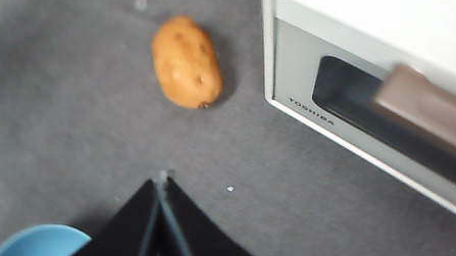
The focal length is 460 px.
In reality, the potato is 6 cm wide.
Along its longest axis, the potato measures 9 cm.
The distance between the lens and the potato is 42 cm.
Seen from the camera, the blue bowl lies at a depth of 40 cm.
